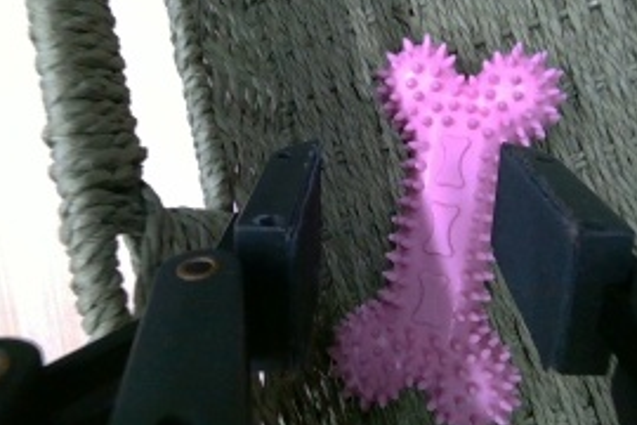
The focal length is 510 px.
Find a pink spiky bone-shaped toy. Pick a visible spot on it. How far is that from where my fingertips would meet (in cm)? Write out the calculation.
Where the fingertips would meet: pixel (398, 183), depth ≈ 11.2 cm
Pink spiky bone-shaped toy: pixel (418, 338), depth ≈ 15.2 cm
Forward = object depth - fingertip depth = 15.2 - 11.2 = 4.0 cm
Right of the fingertips ≈ 0.9 cm
Down from the fingertips ≈ 4.9 cm
Total distance = √(forward² + right² + down²) = √(4.0² + 0.9² + 4.9²) = 6.4 cm
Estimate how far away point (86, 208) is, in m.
0.078
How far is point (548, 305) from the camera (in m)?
0.076
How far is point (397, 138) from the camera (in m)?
0.184
